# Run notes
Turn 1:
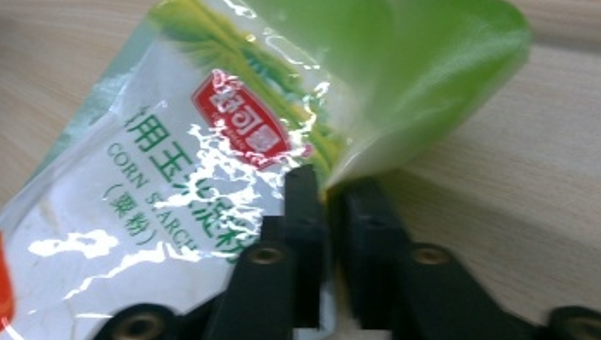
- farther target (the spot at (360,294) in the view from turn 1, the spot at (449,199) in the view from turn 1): The spot at (449,199) in the view from turn 1.
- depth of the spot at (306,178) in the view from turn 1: 4.0 inches.
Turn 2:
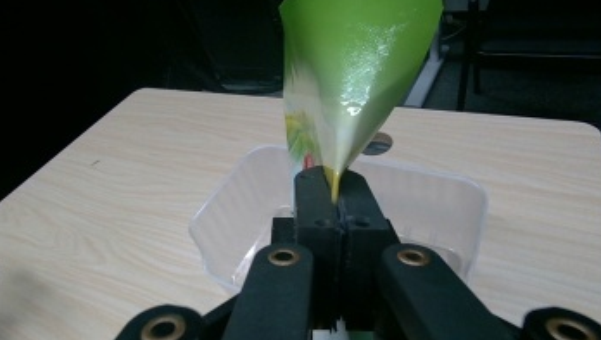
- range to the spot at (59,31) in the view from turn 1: 10.0 inches.
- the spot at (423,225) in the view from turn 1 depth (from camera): 4.4 inches.
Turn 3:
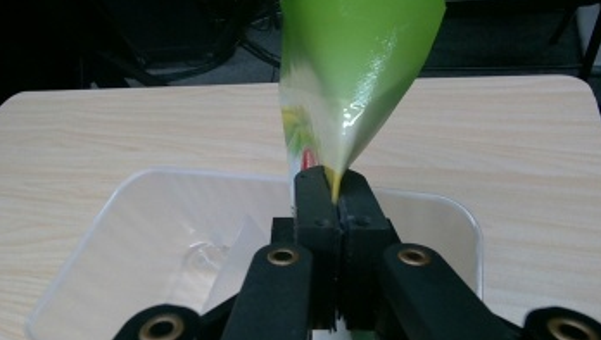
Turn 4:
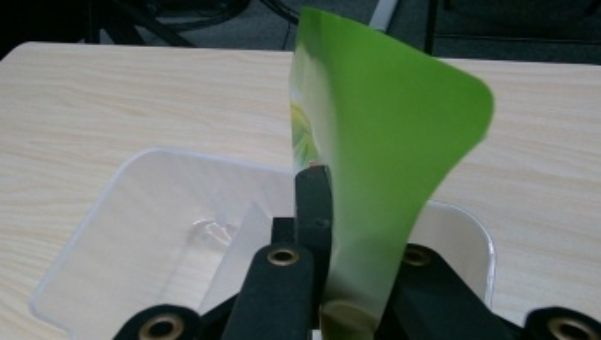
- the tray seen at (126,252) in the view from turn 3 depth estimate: 10.7 inches.
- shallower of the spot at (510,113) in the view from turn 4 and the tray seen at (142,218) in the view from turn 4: The tray seen at (142,218) in the view from turn 4.
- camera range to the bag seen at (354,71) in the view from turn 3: 3.9 inches.
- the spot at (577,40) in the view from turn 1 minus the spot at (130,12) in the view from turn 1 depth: -4.4 inches.
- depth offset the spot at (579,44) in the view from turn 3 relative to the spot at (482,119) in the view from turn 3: 35.0 inches.
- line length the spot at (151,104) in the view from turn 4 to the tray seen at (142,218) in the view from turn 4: 8.0 inches.
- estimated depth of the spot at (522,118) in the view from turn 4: 12.6 inches.
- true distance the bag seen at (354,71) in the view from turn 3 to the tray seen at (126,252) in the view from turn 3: 9.5 inches.
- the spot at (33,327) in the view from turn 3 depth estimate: 8.3 inches.
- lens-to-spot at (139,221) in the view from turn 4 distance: 10.9 inches.
